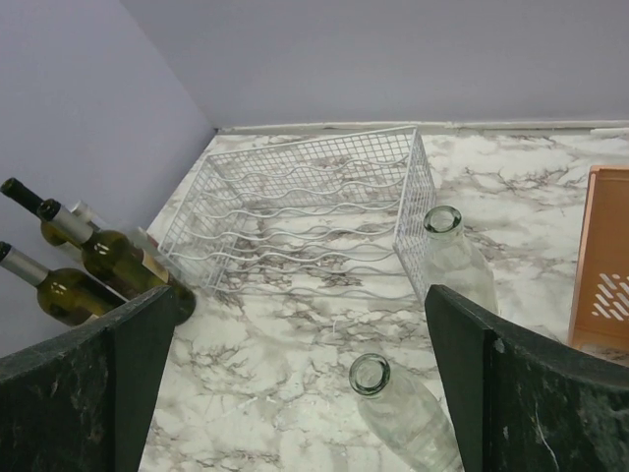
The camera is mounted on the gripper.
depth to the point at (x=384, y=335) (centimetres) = 57.9
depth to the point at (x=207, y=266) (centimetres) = 79.7
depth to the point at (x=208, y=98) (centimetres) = 104.0
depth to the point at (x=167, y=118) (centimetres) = 101.5
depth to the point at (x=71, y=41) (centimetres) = 81.8
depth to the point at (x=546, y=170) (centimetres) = 63.5
